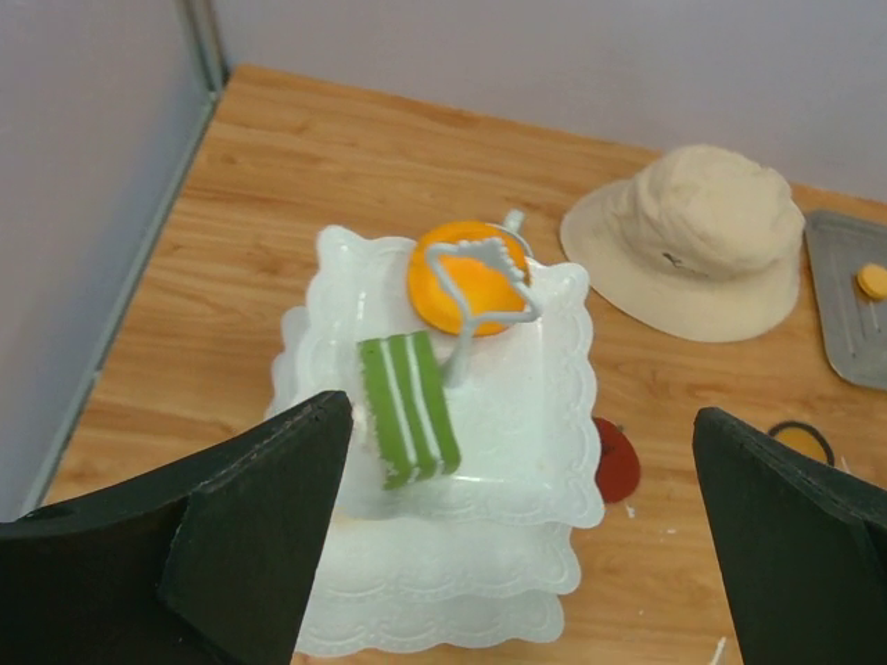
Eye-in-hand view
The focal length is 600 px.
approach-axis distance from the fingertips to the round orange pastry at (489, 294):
0.12 meters
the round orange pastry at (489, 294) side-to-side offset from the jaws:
left 0.02 meters
